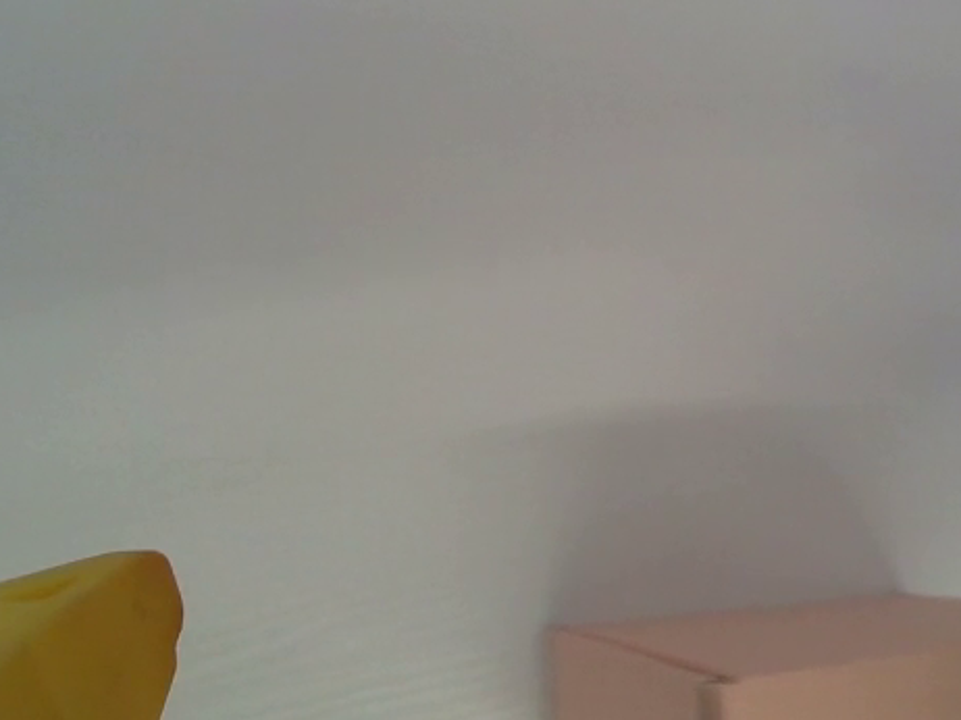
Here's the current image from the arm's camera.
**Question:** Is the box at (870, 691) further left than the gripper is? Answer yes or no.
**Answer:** no

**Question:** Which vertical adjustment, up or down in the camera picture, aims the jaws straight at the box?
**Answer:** Down, toward the box.

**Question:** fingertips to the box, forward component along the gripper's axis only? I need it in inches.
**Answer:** 2.2 inches along the approach axis.

